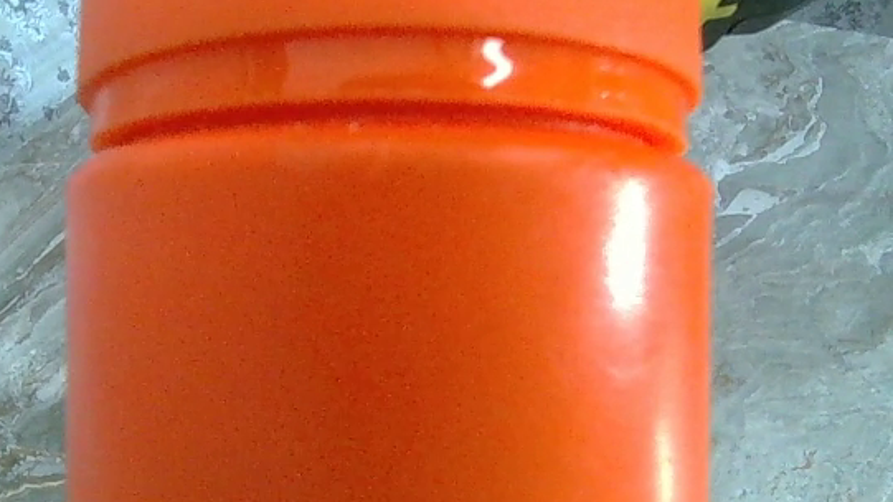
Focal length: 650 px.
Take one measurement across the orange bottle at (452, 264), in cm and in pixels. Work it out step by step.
Physical size ~ 5.5 cm
Edge pixels: (70, 264), (707, 264)
Size in the image = 707 - 70 = 637 px
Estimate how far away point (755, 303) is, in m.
0.353
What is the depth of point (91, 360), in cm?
5.5
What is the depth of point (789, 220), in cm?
38.8
